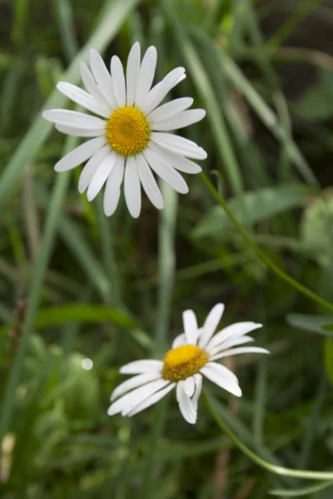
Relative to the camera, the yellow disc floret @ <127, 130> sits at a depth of 269 mm.
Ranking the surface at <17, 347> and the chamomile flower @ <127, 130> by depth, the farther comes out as the surface at <17, 347>.
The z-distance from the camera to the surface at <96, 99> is 268 mm.
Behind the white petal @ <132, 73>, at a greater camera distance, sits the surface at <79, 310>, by 122 mm.
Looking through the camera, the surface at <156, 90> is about 260 mm away.
